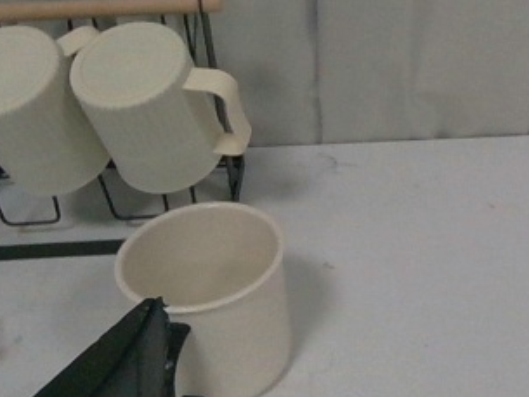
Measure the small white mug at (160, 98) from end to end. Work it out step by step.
Physical span ≈ 11.8 cm
Edges: (119, 25), (205, 176)
Span in the image = sqrt((205 - 119)^2 + (176 - 25)^2) = 174 px
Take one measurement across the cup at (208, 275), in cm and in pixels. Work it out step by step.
Physical span ≈ 11.9 cm
Edges: (171, 210), (271, 383)
Span in the image = sqrt((271 - 171)^2 + (383 - 210)^2) = 200 px
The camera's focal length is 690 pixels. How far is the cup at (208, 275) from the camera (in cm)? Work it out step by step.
Distance = focal length * physical span / span in the image = 690 * 11.9 / 200 = 41.1 cm
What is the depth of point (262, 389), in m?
0.41
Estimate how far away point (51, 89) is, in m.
0.43
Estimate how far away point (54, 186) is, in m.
0.48
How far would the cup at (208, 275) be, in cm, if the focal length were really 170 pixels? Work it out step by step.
Distance = focal length * physical span / span in the image = 170 * 11.9 / 200 = 10.1 cm
